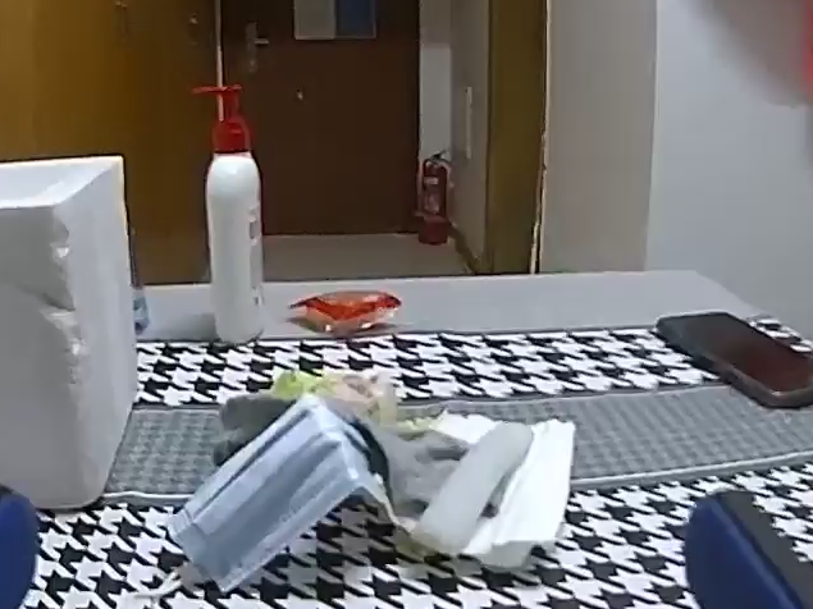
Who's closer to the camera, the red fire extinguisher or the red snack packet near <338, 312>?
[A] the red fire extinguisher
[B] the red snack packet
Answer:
[B] the red snack packet
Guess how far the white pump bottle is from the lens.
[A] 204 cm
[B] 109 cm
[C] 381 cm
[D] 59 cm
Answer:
[D] 59 cm
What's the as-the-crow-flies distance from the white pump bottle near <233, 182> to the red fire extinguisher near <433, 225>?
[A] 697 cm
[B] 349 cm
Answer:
[B] 349 cm
